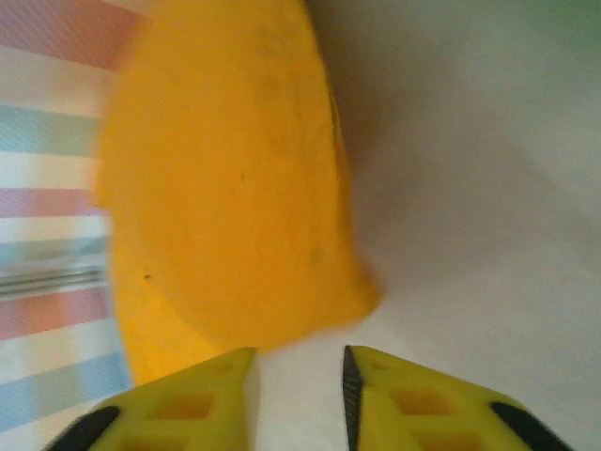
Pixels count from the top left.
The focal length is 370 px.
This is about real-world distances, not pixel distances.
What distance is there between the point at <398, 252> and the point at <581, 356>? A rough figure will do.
132 mm.
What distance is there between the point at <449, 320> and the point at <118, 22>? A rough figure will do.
474 mm.
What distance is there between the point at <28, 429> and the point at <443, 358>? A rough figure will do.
818 mm.
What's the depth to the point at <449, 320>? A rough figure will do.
272 mm.
